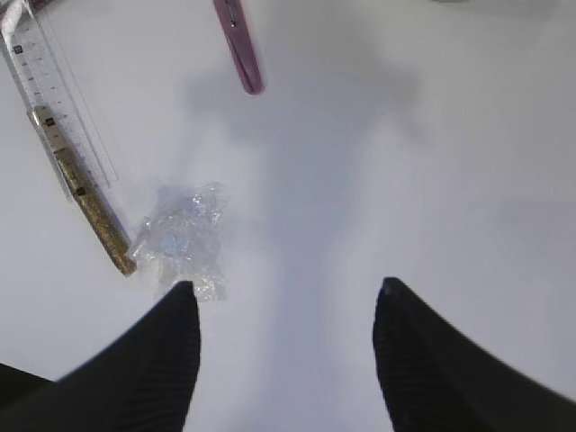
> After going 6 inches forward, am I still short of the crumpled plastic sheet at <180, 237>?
Yes
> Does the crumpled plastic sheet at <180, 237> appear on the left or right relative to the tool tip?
left
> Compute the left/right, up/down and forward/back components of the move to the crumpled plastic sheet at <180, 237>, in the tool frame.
2.9 inches to the left, 3.4 inches down and 7.4 inches forward
